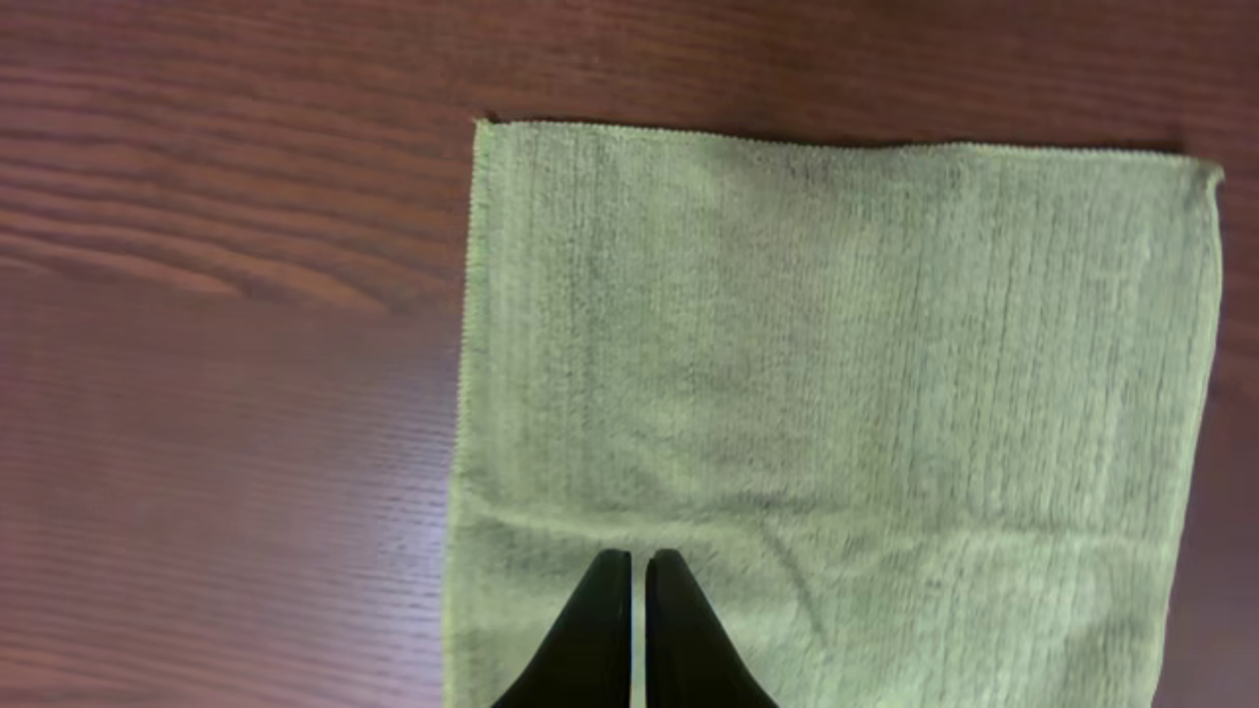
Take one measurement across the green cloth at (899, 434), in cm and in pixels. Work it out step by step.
Real size ≈ 30.3 cm
Opposite edges: (461, 413), (1192, 449)
Size in pixels = √((1192 - 461)² + (449 - 413)²) = 732 px
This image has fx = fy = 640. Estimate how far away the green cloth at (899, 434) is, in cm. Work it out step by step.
Depth = focal length · real size / size in pixels = 640 · 30.3 / 732 = 26.5 cm
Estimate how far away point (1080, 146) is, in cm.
24.7
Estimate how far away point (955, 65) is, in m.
0.244
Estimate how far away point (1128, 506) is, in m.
0.265
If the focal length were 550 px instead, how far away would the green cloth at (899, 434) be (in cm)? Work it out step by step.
Depth = focal length · real size / size in pixels = 550 · 30.3 / 732 = 22.8 cm
